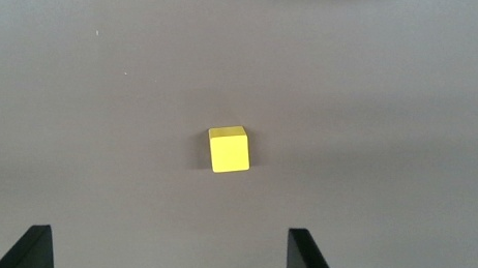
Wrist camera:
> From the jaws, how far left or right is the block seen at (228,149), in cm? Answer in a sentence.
For the fingers to line up with the block seen at (228,149), the hand should shift 5.2 cm right.
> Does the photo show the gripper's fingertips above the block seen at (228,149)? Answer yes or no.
No.
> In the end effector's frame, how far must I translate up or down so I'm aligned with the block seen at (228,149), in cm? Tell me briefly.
It's 5.9 cm down in the gripper's frame.
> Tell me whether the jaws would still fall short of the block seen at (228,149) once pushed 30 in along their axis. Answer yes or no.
No
